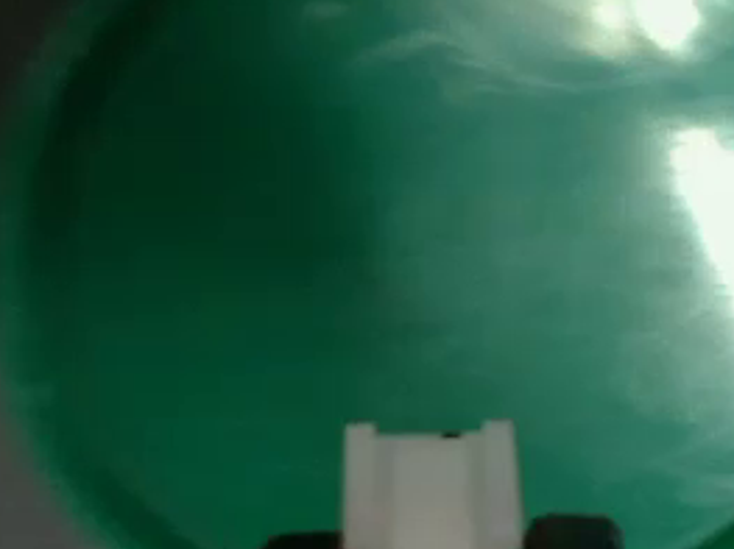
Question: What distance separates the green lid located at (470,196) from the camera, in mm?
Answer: 144 mm from the camera.

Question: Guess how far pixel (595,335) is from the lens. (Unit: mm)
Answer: 150 mm or so.

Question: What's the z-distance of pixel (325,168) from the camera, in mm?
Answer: Depth: 144 mm.

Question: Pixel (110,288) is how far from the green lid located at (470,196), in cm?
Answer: Around 3.3 cm.

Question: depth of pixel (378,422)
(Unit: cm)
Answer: Approximately 15.6 cm.

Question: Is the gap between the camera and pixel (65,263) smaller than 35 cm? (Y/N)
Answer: Y

